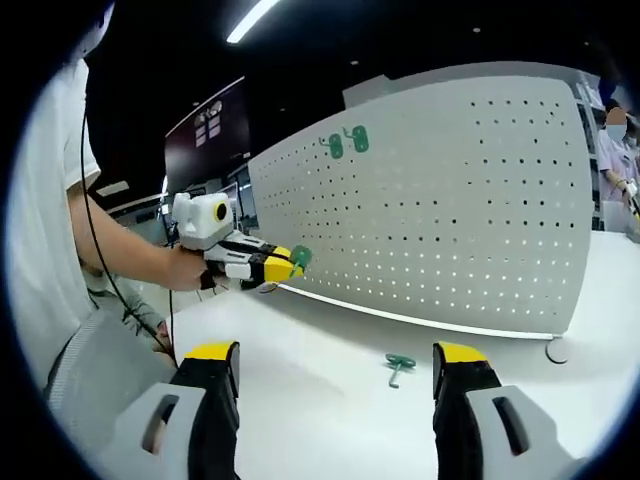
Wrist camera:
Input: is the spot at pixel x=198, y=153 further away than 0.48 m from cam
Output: yes
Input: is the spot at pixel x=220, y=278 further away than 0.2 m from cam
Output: yes
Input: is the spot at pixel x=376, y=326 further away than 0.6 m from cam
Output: no
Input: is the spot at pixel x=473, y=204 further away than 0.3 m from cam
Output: no
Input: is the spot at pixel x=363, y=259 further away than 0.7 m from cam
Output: no
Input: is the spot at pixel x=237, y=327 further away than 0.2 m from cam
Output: yes
